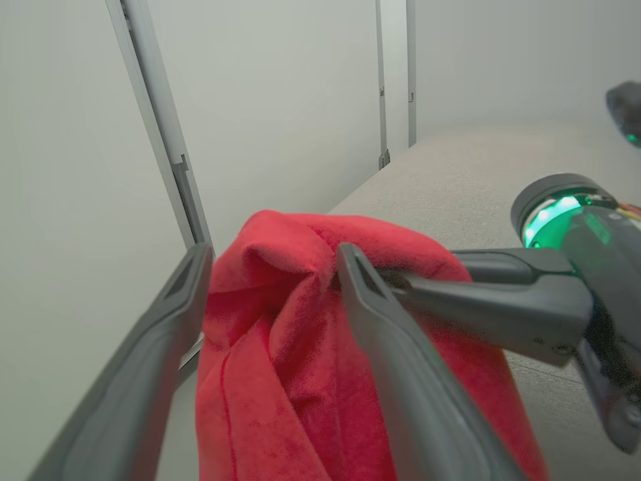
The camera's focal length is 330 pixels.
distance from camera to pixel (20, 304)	43.0 cm
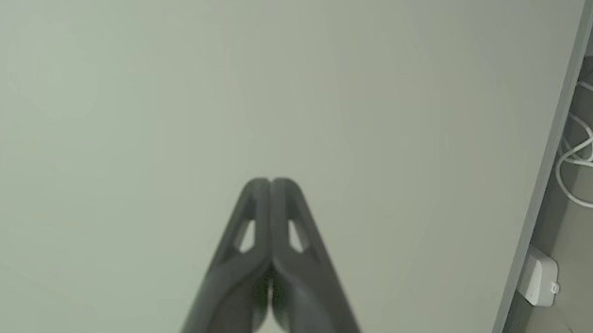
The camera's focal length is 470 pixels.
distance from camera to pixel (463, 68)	71.5 cm
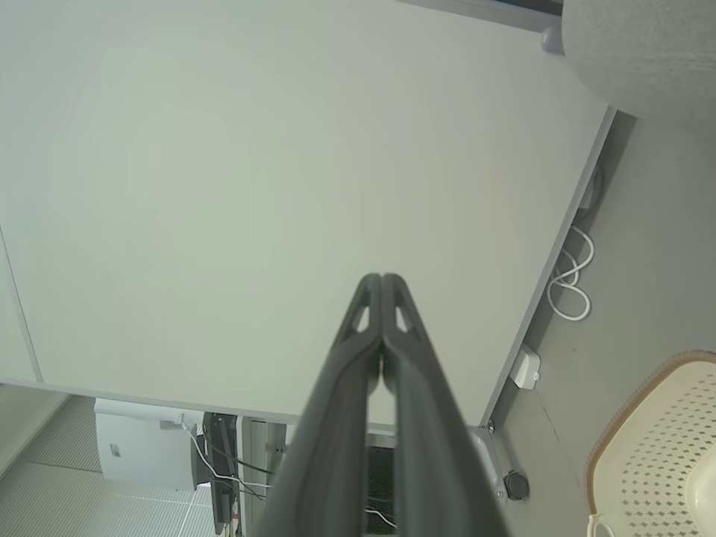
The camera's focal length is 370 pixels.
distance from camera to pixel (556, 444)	77.3 cm
